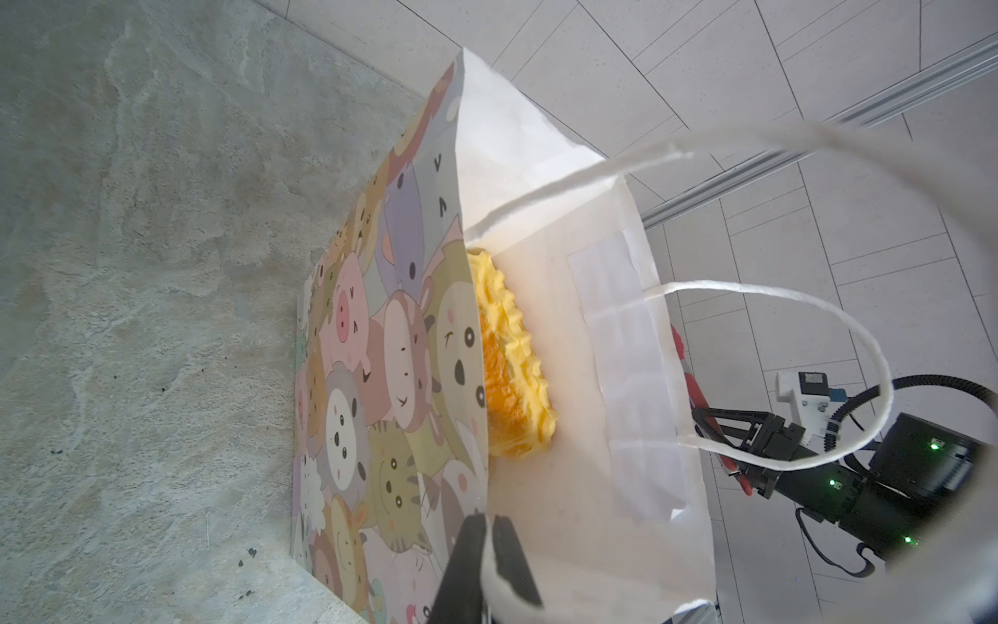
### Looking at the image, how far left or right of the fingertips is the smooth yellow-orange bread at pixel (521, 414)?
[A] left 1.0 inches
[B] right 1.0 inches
B

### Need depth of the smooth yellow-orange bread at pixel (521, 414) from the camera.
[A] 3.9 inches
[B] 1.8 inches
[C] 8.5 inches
C

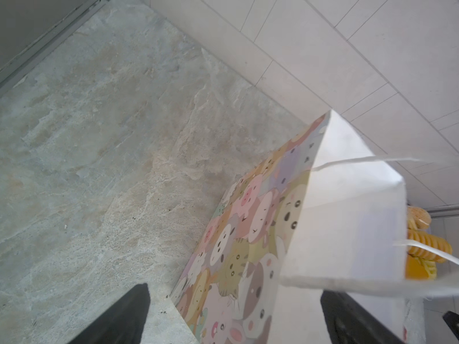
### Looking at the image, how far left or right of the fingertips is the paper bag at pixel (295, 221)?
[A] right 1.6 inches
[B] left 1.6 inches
A

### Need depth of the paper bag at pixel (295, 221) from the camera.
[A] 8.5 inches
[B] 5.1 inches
B

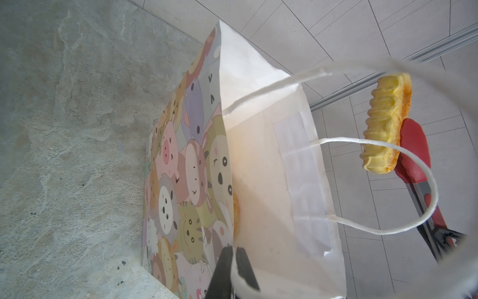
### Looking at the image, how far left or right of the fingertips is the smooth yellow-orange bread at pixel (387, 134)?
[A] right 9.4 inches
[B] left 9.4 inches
A

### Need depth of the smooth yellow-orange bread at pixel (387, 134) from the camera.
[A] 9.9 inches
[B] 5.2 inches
A

